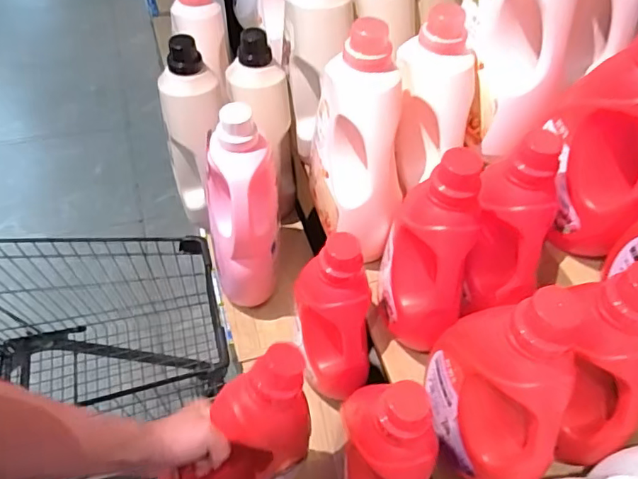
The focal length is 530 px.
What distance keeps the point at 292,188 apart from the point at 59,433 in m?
0.739

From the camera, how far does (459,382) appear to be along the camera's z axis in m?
0.640

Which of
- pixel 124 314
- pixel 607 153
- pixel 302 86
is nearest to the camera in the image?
pixel 607 153

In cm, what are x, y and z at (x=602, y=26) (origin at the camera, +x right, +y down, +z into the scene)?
(45.1, -33.9, 85.3)

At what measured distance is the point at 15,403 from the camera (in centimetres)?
47.1

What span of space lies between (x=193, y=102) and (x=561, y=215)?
0.642m

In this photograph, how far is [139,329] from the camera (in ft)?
4.437

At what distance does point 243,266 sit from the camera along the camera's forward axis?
2.976ft

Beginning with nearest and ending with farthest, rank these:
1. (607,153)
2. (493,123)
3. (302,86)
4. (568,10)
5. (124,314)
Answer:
(607,153) → (568,10) → (493,123) → (302,86) → (124,314)

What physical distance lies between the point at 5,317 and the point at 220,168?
2.601 feet

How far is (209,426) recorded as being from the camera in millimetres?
582

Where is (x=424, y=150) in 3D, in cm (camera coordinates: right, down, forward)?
(17.3, -14.6, 87.8)

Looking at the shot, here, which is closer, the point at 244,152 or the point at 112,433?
the point at 112,433

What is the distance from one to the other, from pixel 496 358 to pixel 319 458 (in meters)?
0.420

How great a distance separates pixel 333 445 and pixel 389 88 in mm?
588

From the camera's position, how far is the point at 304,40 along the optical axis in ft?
3.129

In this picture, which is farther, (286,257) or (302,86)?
(286,257)

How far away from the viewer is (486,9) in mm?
796

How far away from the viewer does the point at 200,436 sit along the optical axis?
0.572m

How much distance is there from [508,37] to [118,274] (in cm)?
92.1

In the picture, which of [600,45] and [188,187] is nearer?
[600,45]

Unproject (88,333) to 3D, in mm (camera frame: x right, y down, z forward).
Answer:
(-587, 238, 1345)

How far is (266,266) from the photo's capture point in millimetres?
910
